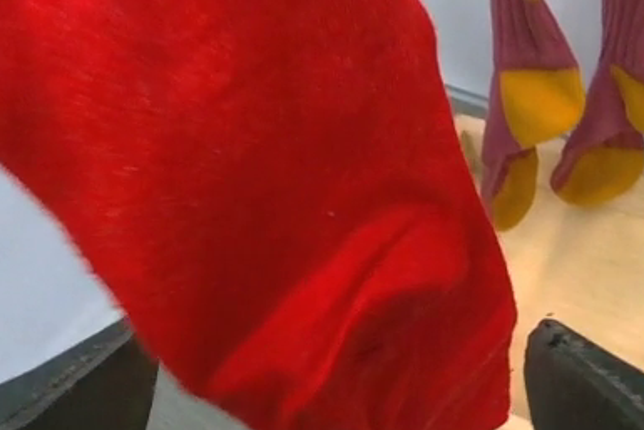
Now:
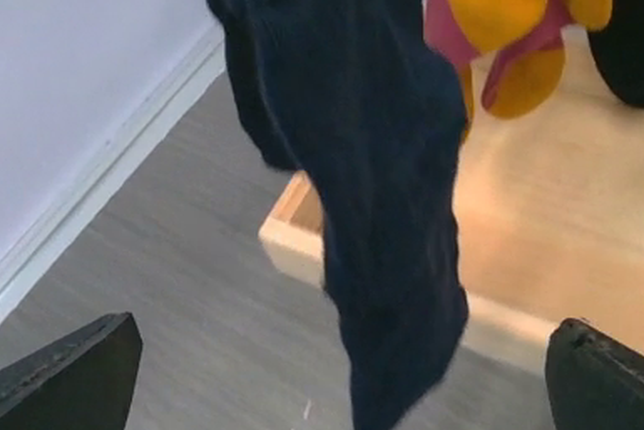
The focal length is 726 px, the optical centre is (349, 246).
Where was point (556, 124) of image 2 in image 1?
[594, 239]
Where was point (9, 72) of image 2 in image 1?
hidden
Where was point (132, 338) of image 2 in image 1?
on the gripper
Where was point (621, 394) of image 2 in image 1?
on the gripper
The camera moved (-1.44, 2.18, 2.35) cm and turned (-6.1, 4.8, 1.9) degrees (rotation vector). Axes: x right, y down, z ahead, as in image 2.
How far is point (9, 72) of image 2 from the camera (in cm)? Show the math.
In image 1: hidden, so can't triangulate
Depth by eye ≈ 56.0 cm
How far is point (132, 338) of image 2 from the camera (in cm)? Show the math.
In image 1: it moves with the camera, so can't triangulate
Depth by eye ≈ 15.3 cm
